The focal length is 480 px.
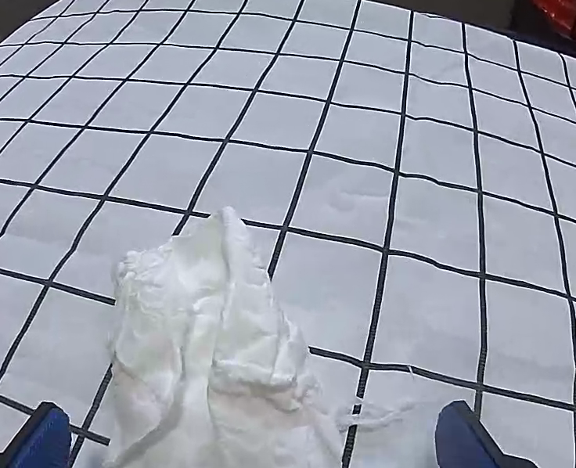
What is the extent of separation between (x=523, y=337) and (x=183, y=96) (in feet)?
0.66

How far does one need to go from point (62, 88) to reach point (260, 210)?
0.16 meters

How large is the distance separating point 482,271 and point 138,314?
126 millimetres

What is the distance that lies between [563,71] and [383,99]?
0.16 metres

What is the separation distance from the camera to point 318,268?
17.4 centimetres

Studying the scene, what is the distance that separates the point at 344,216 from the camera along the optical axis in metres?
0.19

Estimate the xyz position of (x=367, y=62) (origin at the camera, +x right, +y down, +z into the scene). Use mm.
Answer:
(49, -105, 279)

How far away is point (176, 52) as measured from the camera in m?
0.29

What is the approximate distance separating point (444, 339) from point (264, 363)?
0.07 metres

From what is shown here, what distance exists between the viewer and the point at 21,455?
7.9 cm

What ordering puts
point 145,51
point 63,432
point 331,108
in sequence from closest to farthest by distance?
point 63,432 → point 331,108 → point 145,51

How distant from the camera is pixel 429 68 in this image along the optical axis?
0.917 feet

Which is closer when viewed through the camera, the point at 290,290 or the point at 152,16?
the point at 290,290

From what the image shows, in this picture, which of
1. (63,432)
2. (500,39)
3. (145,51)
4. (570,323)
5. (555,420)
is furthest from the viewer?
(500,39)

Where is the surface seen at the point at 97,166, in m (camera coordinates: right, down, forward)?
(-0.088, -0.033, 0.211)

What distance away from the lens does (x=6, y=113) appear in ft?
0.80

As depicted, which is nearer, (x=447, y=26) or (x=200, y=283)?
(x=200, y=283)

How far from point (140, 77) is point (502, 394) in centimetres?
24.7

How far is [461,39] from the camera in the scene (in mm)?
309

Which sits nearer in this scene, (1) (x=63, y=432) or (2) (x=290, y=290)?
(1) (x=63, y=432)

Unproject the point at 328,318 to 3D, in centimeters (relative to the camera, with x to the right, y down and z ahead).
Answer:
(1.4, 2.8, 15.9)

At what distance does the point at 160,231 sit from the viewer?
18.3 cm

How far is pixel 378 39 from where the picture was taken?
0.30 m
